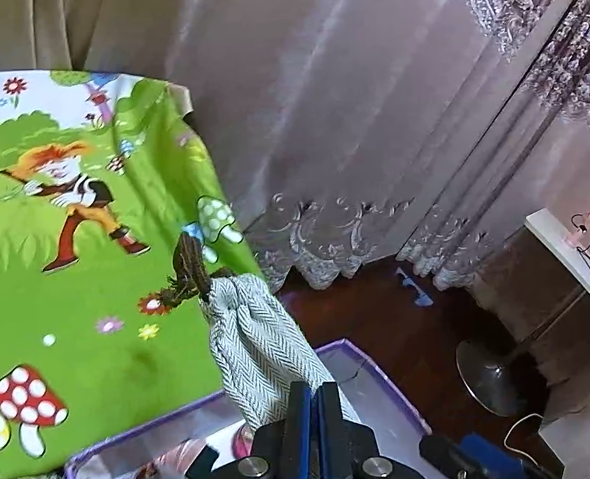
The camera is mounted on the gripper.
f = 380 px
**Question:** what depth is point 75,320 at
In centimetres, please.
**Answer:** It's about 27.7 centimetres away.

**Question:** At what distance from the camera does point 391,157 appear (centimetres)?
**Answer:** Maybe 98.5 centimetres.

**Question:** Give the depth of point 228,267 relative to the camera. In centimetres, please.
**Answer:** It's about 39.8 centimetres away.

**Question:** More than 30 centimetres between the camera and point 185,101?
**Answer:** yes

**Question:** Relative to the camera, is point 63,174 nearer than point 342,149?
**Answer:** yes

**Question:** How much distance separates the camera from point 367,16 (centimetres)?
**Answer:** Point 367,16 sits about 64.2 centimetres away.

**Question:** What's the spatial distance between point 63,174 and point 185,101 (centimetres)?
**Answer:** I'd say 18.0 centimetres.

